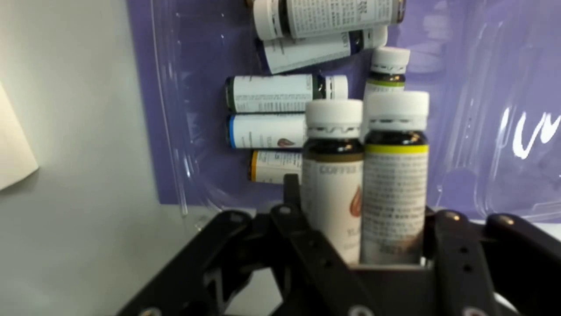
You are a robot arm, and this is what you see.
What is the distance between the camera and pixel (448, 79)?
217 mm.
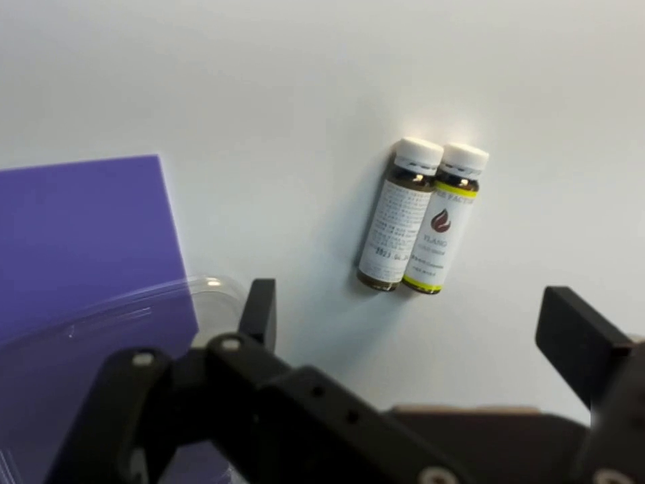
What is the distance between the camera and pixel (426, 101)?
251 mm.
